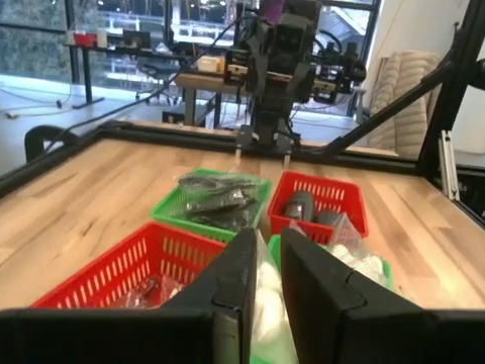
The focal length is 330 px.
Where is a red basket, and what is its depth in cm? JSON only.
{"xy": [161, 252], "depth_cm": 33.2}
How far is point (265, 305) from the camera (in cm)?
22.2
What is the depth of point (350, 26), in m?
3.955
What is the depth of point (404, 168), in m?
0.724
